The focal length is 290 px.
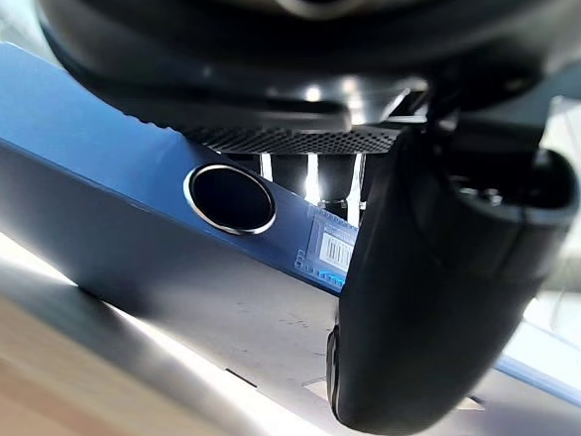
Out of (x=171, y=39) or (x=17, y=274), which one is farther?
(x=17, y=274)

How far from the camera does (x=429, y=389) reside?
2.27 inches

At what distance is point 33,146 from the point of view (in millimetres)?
88

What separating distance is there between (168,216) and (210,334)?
0.273 ft

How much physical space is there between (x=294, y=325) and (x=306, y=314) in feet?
0.04

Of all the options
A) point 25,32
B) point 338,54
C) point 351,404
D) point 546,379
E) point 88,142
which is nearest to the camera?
point 338,54

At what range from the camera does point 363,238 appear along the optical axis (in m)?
0.06

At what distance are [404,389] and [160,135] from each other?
0.314 feet

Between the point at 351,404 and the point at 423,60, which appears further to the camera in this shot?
the point at 351,404

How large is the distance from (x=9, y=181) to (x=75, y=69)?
0.240 ft

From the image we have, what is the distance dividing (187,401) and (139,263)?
0.332ft

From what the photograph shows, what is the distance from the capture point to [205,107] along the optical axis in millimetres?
58

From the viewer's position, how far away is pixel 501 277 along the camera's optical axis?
1.77 inches

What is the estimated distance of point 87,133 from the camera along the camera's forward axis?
0.09 metres

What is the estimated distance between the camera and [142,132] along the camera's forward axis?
94 millimetres

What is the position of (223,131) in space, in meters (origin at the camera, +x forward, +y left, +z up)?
(0.069, 0.015, 0.019)

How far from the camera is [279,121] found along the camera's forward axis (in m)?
0.06

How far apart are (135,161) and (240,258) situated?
0.04m

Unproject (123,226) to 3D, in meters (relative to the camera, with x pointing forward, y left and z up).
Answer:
(0.097, 0.053, -0.003)

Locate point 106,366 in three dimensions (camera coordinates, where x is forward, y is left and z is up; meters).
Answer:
(0.146, 0.090, -0.073)

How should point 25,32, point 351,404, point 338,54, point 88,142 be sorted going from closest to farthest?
point 338,54 → point 351,404 → point 88,142 → point 25,32

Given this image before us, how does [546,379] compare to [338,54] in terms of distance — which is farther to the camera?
[546,379]

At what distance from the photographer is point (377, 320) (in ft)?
0.19
